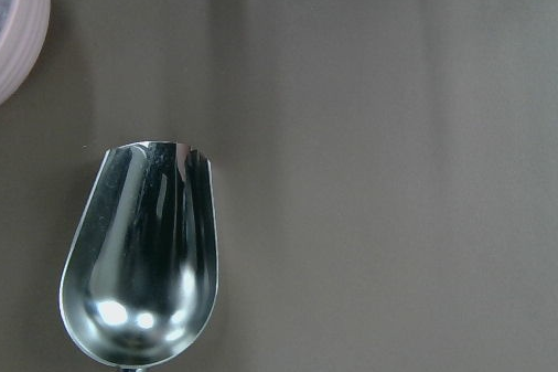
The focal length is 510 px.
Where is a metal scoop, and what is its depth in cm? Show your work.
Location: (140, 272)
Endpoints: (61, 276), (205, 322)
Size in the image = sqrt((205 - 61)^2 + (322 - 276)^2) = 151 px
Real size: about 9.5 cm
Distance from the camera = focal length * real size / size in the image = 510 * 9.5 / 151 = 32.1 cm
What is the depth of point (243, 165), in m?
0.364
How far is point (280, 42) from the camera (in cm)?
36.6
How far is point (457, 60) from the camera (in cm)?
36.7
